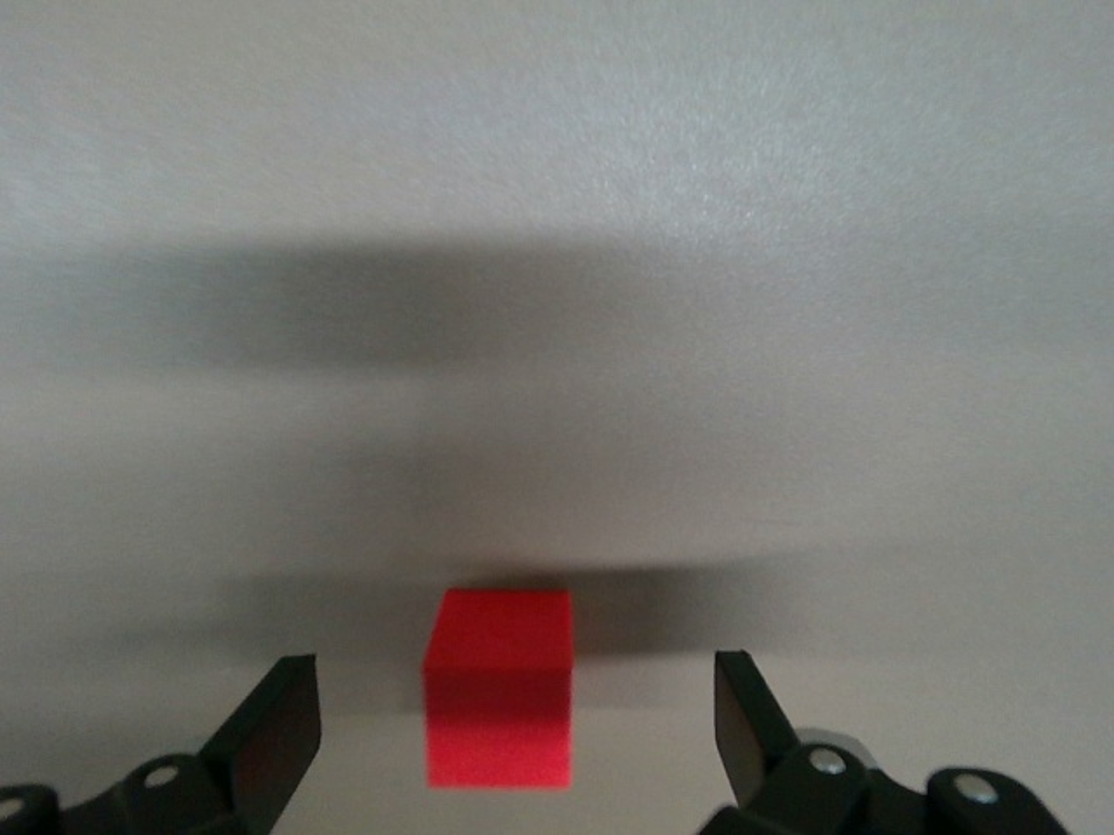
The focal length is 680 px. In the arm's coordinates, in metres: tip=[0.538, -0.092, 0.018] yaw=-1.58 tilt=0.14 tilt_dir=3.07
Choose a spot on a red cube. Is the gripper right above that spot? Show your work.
Red cube: at (496, 670)
Spot straight below the gripper: (517, 665)
Gap right in the picture ≈ -0.004 m
Gap up in the picture ≈ 0.005 m
Picture right, in the arm's axes = (cos(yaw), sin(yaw)) = (cos(-1.58), sin(-1.58)) = (-0.009, -1.000)
Picture up, in the arm's axes = (-sin(yaw), cos(yaw)) = (1.000, -0.009)
Move = gap right · picture right + gap up · picture up = -0.004 · (-0.009, -1.000) + 0.005 · (1.000, -0.009) = (0.005, 0.004) m
Target = tip + move = (0.538, -0.092) + (0.005, 0.004) = (0.543, -0.088) m
Length of the move = √(0.005² + 0.004²) = 0.006 m
Lined up (within 0.02 m)? 0.006 < 0.02, so yes
